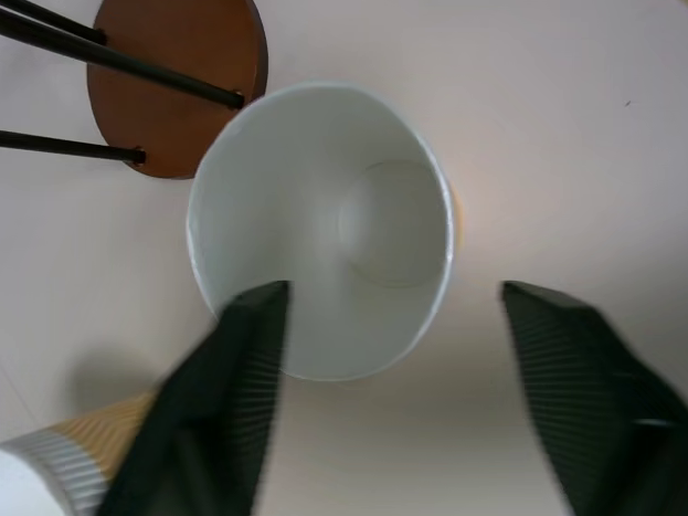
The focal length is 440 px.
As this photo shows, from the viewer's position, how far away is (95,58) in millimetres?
134

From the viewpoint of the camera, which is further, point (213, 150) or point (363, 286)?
point (363, 286)

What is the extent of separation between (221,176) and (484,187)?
0.108m

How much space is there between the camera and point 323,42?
0.194 meters

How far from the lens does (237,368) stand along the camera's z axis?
6.7 cm

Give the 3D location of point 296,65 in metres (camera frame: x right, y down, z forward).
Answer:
(-0.022, -0.089, 0.200)

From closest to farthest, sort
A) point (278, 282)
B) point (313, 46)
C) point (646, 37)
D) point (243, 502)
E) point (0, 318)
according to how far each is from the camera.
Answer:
point (243, 502) → point (278, 282) → point (646, 37) → point (313, 46) → point (0, 318)

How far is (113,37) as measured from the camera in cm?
22.3

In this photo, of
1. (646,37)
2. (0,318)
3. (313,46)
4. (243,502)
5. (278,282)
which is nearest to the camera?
(243,502)

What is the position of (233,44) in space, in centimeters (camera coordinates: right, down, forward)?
(-5.0, -9.7, 19.8)

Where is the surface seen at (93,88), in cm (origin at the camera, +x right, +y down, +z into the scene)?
(-13.5, -9.1, 23.2)

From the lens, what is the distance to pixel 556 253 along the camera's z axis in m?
0.172

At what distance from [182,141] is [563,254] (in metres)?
0.182

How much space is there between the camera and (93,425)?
0.614 feet

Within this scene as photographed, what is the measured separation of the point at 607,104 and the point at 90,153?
0.219 meters

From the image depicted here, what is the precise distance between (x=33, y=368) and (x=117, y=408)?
14.5 cm

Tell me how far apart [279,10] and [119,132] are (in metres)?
0.105

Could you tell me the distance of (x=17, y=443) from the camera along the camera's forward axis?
0.174m

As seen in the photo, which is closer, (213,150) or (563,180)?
(213,150)

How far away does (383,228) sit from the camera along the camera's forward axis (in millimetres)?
194

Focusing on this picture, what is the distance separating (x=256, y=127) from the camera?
0.120 m

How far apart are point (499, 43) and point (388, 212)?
80 mm

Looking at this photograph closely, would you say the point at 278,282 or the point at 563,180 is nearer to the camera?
the point at 278,282
